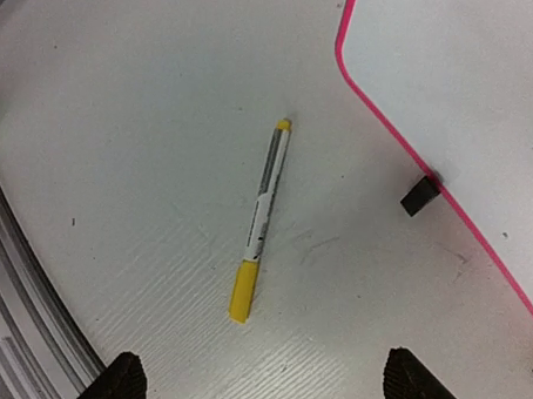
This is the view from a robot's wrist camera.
> Straight-line distance, gripper fingertips to the whiteboard at (x=493, y=36) in cm? Number only.
15.5
> The yellow cap at (x=243, y=290) right of the gripper?
no
> How much more must the gripper move forward for its fingers to be level with the yellow cap at (x=243, y=290) in cm? Number only.
13.6
